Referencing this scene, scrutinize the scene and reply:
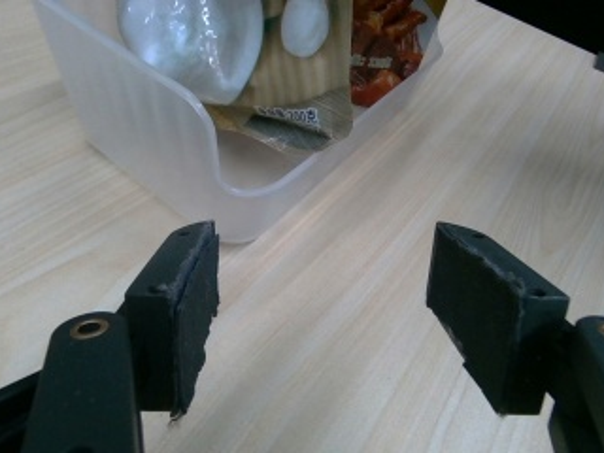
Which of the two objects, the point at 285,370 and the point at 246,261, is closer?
the point at 285,370

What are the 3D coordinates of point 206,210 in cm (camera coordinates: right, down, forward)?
(-4.5, -0.8, 19.1)

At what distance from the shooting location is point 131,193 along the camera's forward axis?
8.74 inches

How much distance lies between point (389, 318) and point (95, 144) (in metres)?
0.189

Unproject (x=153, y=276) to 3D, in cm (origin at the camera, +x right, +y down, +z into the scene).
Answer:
(-2.6, 0.9, 7.1)

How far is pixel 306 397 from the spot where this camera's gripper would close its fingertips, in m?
0.092

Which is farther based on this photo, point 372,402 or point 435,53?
point 435,53

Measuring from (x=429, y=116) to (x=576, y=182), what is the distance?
0.395 ft

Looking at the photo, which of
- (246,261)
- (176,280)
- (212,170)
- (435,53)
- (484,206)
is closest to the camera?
(176,280)

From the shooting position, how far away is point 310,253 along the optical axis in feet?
0.732

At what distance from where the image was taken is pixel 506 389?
7.4 cm

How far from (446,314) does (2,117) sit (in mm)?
268

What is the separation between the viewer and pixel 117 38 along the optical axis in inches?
8.96

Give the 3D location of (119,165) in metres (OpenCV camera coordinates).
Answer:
(-0.102, -0.034, 0.225)

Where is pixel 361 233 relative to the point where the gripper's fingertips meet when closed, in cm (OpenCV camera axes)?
(2.8, -0.4, 12.6)

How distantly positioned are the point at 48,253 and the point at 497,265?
194mm

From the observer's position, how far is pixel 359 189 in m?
0.262

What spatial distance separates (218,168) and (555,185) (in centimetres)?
26.4

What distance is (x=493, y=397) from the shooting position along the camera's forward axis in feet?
0.253

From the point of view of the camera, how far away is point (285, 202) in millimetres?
218

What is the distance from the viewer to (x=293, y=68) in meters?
0.178

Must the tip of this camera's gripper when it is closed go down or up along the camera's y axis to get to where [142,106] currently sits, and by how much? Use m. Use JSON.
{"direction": "up", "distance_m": 0.056}

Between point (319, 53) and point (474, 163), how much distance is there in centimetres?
17.8

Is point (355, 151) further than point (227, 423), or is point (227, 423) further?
point (355, 151)

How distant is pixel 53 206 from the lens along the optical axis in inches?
8.14

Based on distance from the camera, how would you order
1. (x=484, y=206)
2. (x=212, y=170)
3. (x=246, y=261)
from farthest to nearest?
(x=484, y=206) → (x=246, y=261) → (x=212, y=170)

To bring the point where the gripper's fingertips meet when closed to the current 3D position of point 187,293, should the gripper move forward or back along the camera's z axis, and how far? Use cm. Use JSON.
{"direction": "back", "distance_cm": 4.2}
